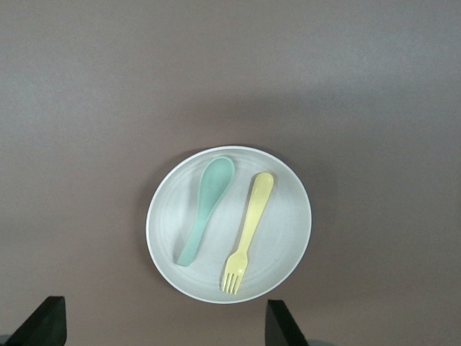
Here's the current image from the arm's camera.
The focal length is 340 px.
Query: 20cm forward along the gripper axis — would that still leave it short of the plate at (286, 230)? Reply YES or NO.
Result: YES
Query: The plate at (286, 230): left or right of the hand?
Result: Right
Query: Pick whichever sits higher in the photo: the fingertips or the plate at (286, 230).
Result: The plate at (286, 230)
